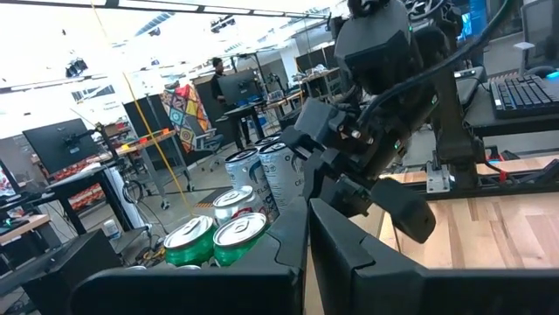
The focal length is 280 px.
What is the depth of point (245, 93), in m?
4.29
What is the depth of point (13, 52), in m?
3.92
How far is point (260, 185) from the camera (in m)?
0.41
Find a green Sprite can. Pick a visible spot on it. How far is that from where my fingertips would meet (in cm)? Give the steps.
Where the fingertips would meet: pixel (308, 209), depth ≈ 11.0 cm
Green Sprite can: pixel (238, 234), depth ≈ 27.7 cm
Forward = object depth − fingertip depth = 27.7 − 11.0 = 16.7 cm
Right of the fingertips ≈ -5.3 cm
Down from the fingertips ≈ 5.4 cm
Total distance = √(forward² + right² + down²) = √(16.7² + (-5.3)² + 5.4²) = 18.3 cm
